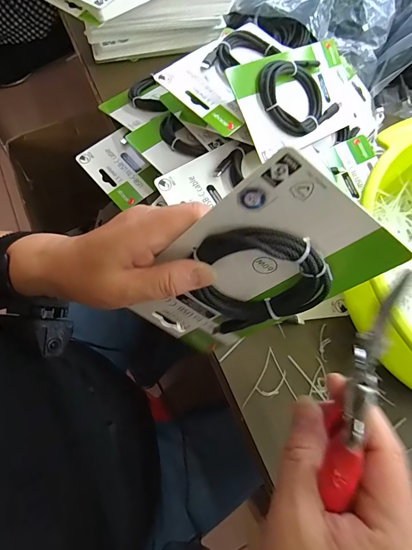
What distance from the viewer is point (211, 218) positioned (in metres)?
0.188

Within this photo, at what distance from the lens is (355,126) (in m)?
0.429

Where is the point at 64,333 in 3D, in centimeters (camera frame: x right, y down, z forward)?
(-11.1, 4.6, 26.0)

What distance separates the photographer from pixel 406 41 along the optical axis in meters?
0.417

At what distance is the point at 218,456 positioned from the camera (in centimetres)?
53.8

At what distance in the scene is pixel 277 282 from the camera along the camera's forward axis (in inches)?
8.71

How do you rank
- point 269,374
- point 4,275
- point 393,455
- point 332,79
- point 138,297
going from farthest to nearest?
point 332,79 > point 269,374 > point 4,275 > point 138,297 > point 393,455

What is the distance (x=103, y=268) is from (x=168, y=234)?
4.3 centimetres

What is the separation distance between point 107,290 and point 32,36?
1.047 metres

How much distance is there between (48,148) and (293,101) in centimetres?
65.8

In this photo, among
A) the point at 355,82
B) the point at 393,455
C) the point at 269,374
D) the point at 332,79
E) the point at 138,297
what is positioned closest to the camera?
the point at 393,455

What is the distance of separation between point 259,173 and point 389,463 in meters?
0.147

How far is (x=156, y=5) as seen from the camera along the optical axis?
414mm

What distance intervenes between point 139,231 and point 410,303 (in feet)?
0.872

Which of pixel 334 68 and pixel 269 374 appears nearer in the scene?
pixel 269 374

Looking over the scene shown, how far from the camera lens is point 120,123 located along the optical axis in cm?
41.7

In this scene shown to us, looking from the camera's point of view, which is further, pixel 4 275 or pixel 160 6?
pixel 160 6

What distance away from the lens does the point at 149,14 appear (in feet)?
1.383

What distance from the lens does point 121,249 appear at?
7.61 inches

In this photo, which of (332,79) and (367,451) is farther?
(332,79)

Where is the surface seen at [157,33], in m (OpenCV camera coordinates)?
(-0.066, -0.327, 0.446)

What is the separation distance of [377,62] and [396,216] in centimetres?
23.3

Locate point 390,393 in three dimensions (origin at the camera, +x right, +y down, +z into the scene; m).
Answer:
(0.171, 0.110, 0.337)
